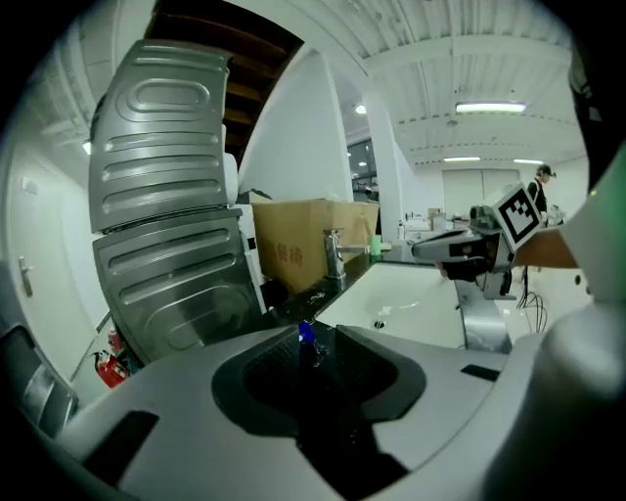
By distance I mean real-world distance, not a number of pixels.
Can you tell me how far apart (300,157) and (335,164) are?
0.375 metres

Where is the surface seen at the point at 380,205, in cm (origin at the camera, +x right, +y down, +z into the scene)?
(78.2, -54.6, 162.1)

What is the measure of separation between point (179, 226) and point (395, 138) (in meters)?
3.875

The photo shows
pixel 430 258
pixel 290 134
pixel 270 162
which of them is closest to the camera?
pixel 430 258

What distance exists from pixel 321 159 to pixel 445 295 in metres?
1.171

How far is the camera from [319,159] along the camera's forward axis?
1071mm

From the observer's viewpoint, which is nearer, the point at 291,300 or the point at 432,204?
the point at 291,300

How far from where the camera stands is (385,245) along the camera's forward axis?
752 millimetres

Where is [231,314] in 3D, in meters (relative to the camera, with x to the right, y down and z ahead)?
(-0.329, 0.247, 0.512)

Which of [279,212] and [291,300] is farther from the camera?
[279,212]

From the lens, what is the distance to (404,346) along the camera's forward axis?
0.058 meters

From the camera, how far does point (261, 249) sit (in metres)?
0.831

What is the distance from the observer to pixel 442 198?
424.8cm

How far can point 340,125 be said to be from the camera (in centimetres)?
91.9

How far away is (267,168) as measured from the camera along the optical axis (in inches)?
58.15

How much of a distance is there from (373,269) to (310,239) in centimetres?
27.8

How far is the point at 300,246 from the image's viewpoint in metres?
0.605

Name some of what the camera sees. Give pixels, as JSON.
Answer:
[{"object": "blue cap", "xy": [306, 332]}]
